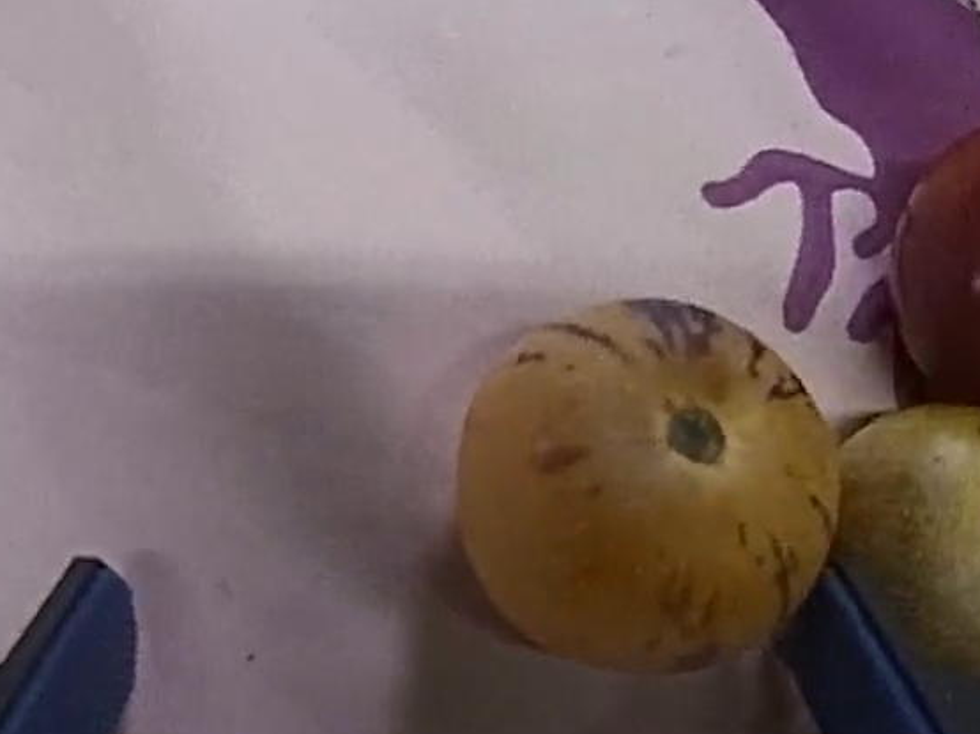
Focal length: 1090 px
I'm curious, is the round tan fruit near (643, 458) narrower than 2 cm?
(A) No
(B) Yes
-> (A) No
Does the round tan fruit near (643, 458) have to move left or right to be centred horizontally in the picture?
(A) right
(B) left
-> (B) left
